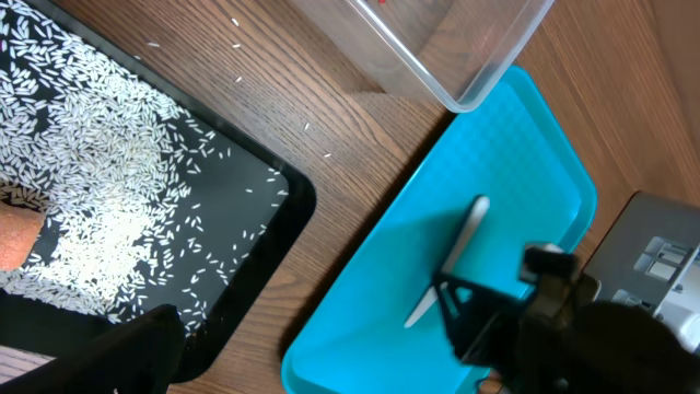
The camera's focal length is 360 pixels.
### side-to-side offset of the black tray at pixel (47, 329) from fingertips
202 mm left, more or less.

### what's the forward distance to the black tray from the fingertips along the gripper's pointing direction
101 mm more.

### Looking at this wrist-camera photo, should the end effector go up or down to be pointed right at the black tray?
Head down to aim at the black tray.

